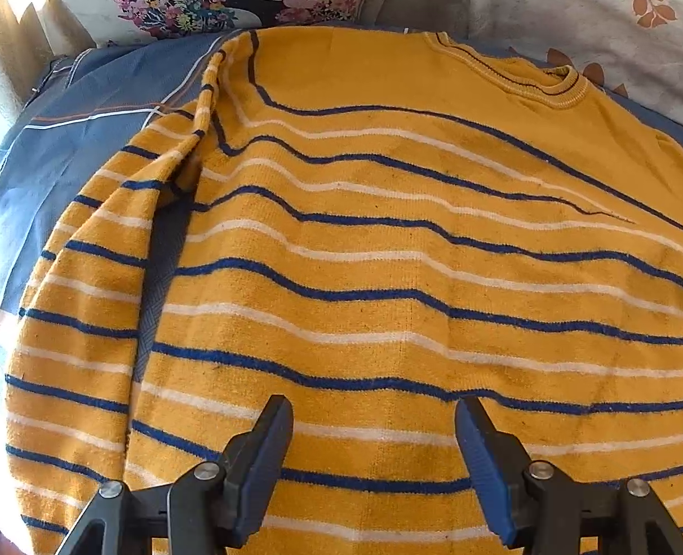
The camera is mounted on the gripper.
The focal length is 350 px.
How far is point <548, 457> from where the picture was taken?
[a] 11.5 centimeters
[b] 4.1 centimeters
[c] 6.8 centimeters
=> [a] 11.5 centimeters
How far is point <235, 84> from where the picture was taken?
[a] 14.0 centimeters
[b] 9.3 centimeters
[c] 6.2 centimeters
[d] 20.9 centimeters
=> [d] 20.9 centimeters
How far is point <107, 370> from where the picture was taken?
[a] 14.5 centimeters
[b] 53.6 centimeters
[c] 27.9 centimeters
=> [a] 14.5 centimeters
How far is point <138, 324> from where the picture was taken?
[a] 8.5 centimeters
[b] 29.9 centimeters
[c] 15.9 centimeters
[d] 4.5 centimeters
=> [c] 15.9 centimeters
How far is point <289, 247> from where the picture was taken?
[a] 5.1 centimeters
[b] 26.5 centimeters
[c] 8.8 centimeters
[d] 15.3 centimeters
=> [d] 15.3 centimeters
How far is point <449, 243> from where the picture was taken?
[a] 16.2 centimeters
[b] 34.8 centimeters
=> [a] 16.2 centimeters
